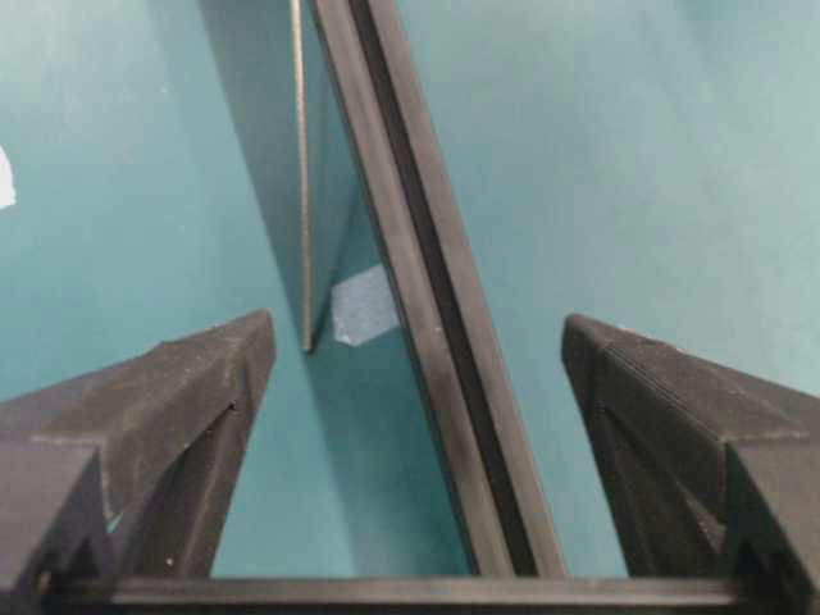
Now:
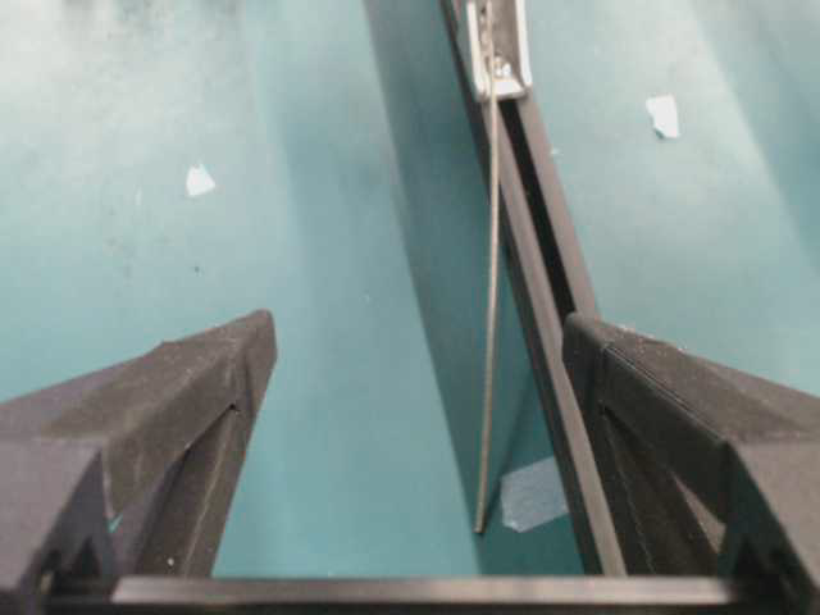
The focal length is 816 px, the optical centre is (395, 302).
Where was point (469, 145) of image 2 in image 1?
out of view
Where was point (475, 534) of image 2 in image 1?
[305, 354]
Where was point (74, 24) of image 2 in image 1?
out of view
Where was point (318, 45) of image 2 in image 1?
out of view
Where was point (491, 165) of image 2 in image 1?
out of view
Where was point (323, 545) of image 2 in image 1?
hidden
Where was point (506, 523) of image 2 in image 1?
[338, 338]
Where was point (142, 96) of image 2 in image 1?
out of view
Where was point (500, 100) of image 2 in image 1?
out of view
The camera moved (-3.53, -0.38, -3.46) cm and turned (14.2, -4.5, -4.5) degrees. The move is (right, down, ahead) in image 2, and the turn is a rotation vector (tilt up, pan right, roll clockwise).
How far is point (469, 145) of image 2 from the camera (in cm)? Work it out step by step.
Same point in image 1: out of view, so can't triangulate
Estimated depth ≈ 30.8 cm
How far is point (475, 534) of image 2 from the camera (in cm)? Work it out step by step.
Same point in image 1: (305, 354)
Lens distortion: small
Without the rotation = (305, 354) rotated by (-14.2, 4.5, 4.5) degrees = (355, 558)
Parallax in x = 355 - 475 = -120 px
Pixels from centre = 355 - 395 = -40 px
Depth = (focal length × move right - pixels from centre × move ahead) / parallax = (816 × (-3.53) - (-40) × (-3.46)) / (-120) = (-2880.48 - 138.4) / (-120) = -3018.88 / (-120) = 25.2 cm
